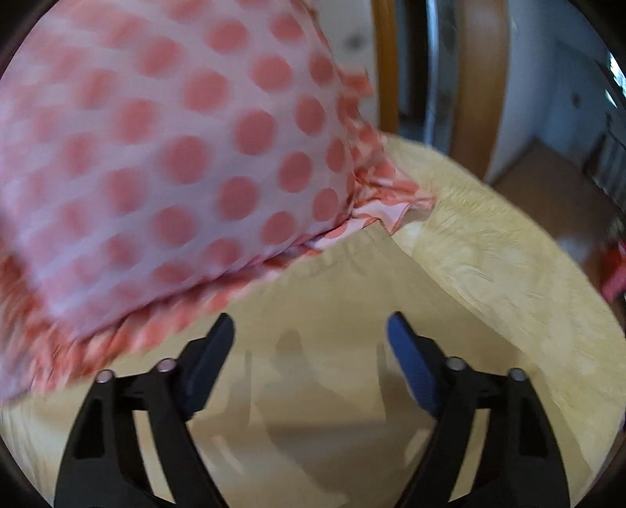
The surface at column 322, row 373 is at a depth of 12.8 centimeters.
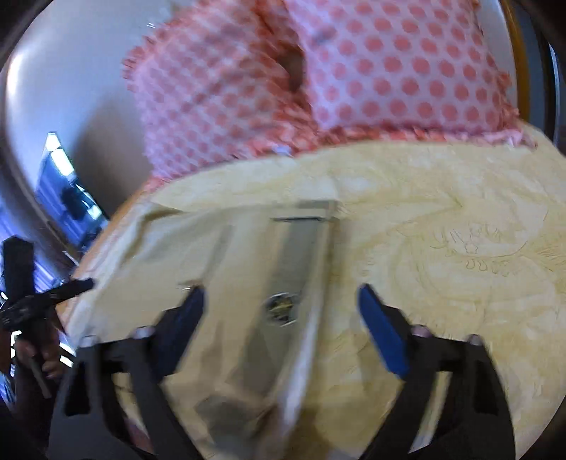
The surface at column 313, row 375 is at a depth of 10.3 centimeters.
